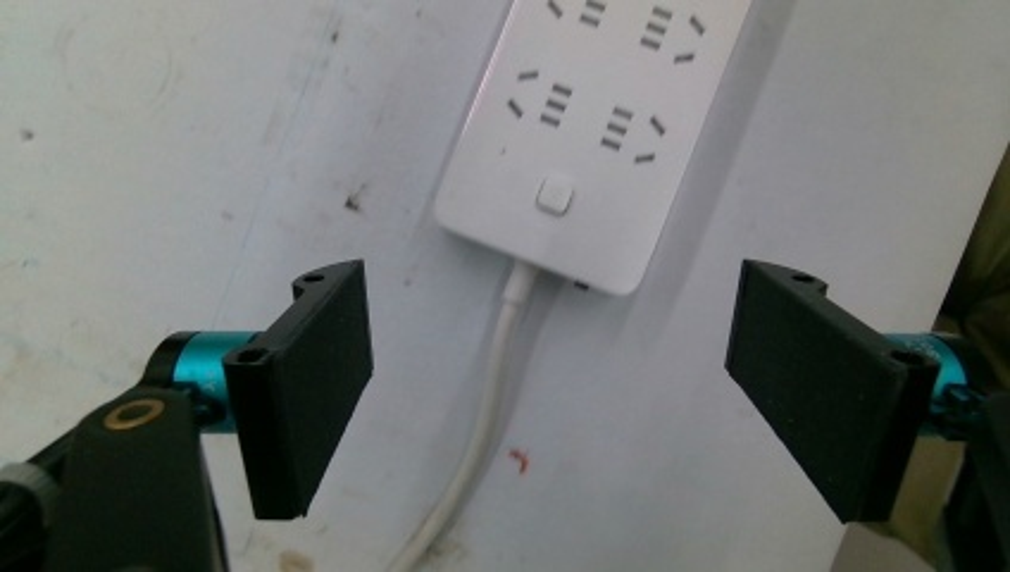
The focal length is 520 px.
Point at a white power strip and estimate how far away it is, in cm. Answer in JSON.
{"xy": [565, 168], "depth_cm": 19.9}
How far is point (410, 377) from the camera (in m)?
0.231
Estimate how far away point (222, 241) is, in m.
0.233
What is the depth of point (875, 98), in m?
0.224
